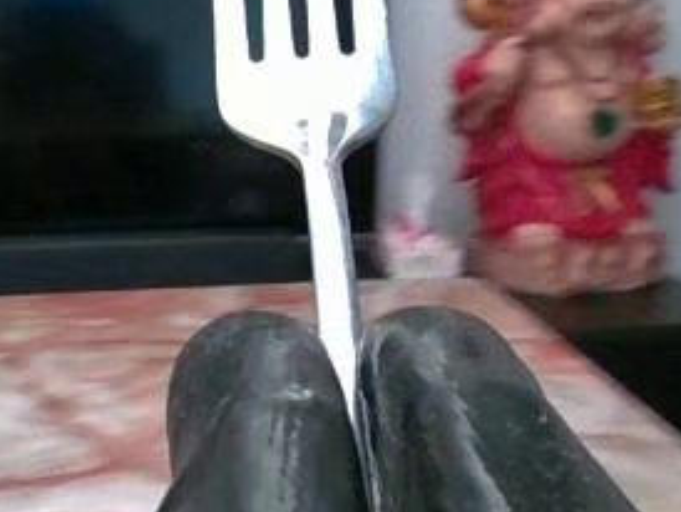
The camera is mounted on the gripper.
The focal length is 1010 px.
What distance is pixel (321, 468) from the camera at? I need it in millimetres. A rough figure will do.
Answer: approximately 73 mm
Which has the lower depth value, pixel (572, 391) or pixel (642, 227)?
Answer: pixel (572, 391)
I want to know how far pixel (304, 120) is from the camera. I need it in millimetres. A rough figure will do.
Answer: approximately 127 mm
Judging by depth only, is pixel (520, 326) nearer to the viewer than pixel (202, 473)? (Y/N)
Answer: N
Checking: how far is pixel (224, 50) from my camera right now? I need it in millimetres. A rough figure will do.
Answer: approximately 134 mm
